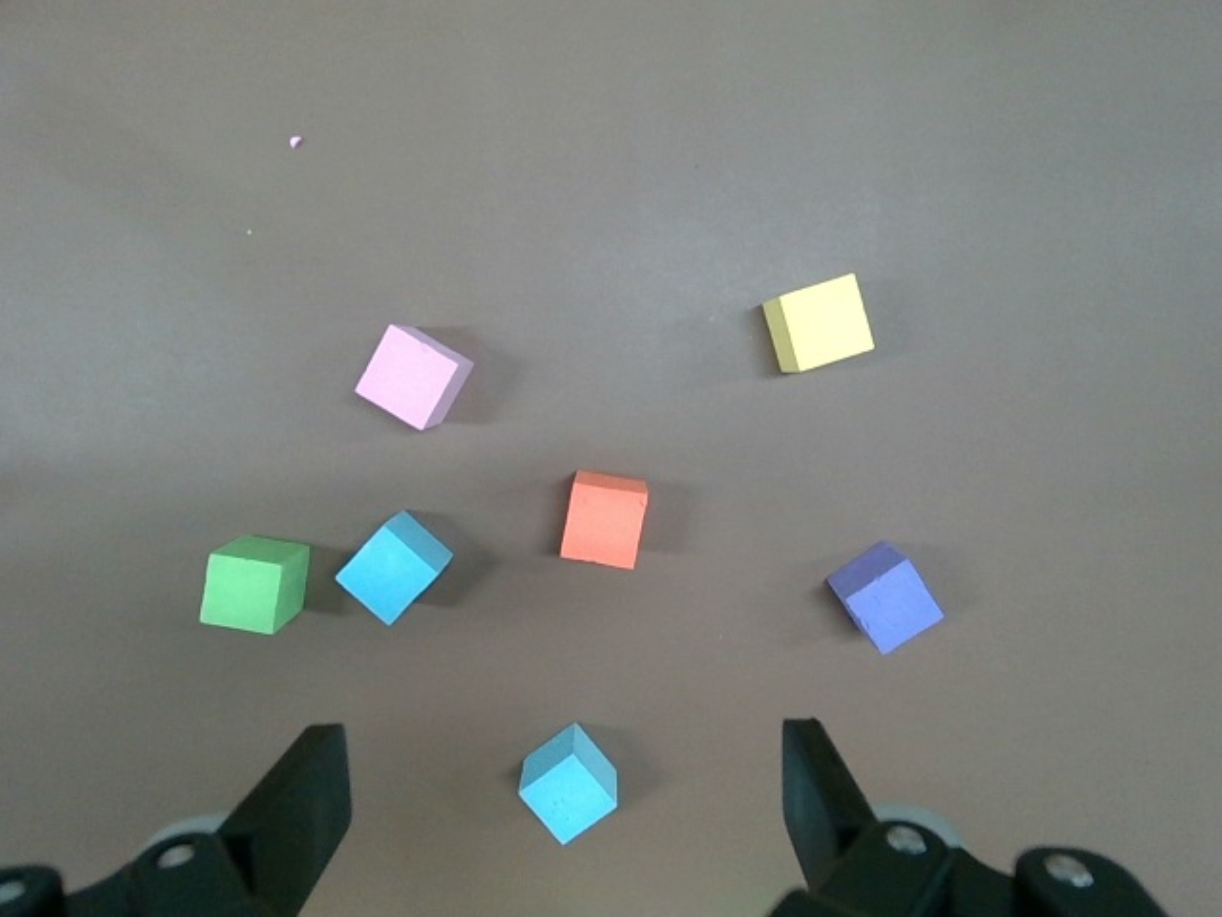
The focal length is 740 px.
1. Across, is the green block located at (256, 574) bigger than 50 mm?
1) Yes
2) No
1
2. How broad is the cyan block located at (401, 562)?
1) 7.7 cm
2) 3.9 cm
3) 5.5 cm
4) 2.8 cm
1
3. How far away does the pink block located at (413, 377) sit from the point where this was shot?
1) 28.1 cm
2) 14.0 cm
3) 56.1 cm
3
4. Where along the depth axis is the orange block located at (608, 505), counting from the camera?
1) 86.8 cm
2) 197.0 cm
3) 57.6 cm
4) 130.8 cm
3
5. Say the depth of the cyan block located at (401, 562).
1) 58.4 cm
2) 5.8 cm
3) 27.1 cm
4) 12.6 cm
1
